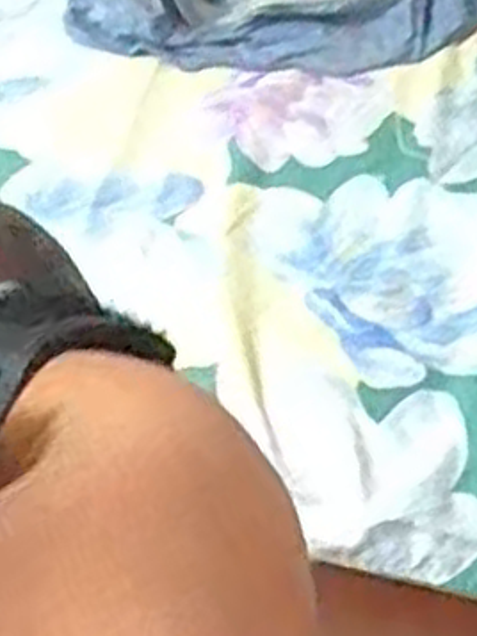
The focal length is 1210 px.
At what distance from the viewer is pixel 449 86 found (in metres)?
0.991

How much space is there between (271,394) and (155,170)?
22.4 cm

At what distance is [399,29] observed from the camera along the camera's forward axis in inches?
39.75

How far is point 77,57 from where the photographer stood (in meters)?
1.000

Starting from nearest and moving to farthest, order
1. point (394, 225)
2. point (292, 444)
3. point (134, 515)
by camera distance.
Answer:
1. point (134, 515)
2. point (292, 444)
3. point (394, 225)

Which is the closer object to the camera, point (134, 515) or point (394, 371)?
point (134, 515)

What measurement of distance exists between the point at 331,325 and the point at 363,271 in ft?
0.168

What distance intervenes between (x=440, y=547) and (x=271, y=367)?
6.54 inches

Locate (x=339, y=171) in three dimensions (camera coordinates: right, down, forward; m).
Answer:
(0.078, -0.113, 0.931)

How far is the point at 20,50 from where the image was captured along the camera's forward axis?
101.5 cm

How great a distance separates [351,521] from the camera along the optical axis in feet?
2.458

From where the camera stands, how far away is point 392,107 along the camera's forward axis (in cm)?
96.9

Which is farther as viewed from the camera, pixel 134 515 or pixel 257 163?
pixel 257 163

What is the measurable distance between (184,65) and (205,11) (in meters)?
0.094

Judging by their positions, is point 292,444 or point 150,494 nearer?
point 150,494

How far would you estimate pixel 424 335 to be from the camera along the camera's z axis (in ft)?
2.720

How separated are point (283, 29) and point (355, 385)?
1.165ft

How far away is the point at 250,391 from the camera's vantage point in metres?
0.801

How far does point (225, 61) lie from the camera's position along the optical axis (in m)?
0.996

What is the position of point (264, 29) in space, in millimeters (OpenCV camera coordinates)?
(22, -241, 1010)

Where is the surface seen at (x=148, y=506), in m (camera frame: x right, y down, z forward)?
(-0.011, 0.023, 0.150)

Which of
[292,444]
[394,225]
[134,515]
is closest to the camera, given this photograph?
[134,515]

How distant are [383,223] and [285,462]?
0.216 metres
